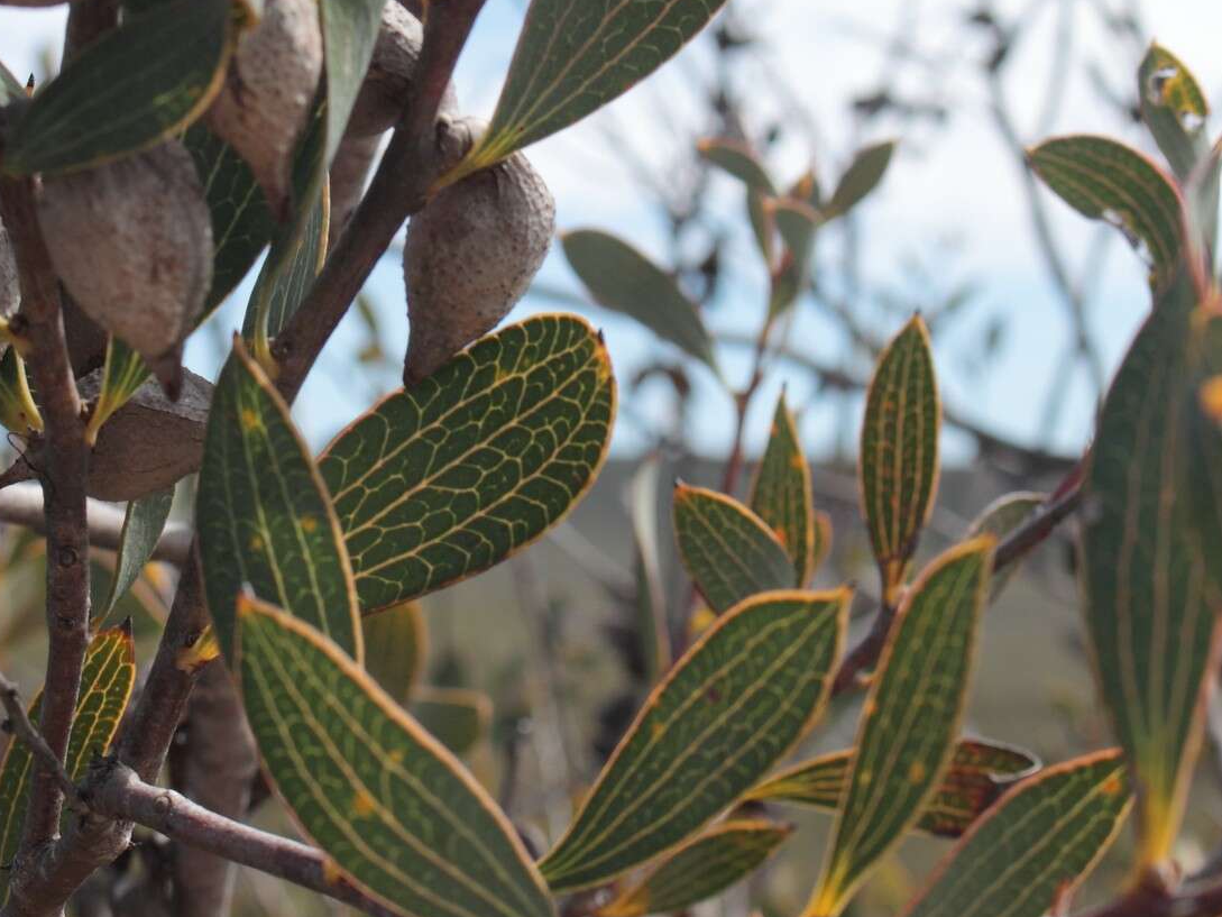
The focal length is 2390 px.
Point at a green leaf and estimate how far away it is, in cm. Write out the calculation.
Position in the image: (1150, 568)
Edges: (1150, 858), (1157, 168)
Apparent size = sqrt((1157 - 1150)^2 + (858 - 168)^2) = 690 px
True size: about 5.8 cm
Distance from the camera = focal length * true size / apparent size = 2390 * 5.8 / 690 = 20.1 cm
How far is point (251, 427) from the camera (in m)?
0.220
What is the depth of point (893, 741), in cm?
21.4
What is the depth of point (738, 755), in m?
0.223
